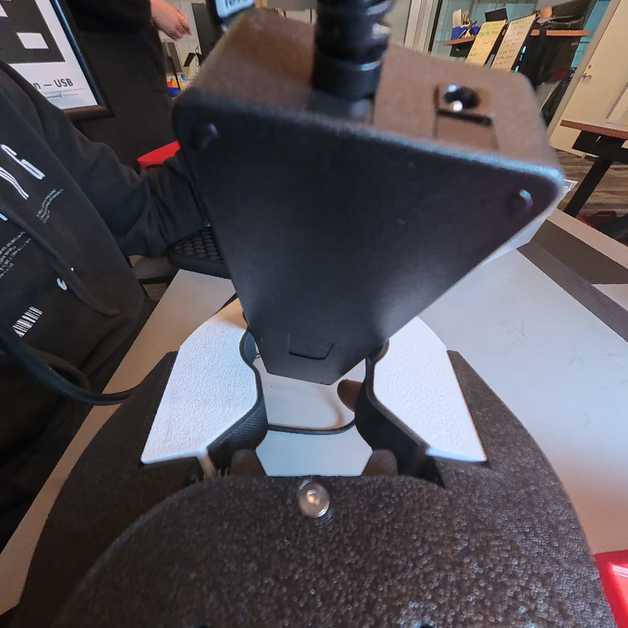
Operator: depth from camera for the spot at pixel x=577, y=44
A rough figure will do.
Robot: 2.34m.
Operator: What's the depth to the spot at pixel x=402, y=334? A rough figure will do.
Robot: 0.10m.
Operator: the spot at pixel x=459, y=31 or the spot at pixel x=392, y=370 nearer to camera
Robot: The spot at pixel x=392, y=370.
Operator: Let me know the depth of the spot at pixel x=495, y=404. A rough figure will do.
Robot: 0.07m.
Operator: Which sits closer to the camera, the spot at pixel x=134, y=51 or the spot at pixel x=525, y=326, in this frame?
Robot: The spot at pixel x=525, y=326.
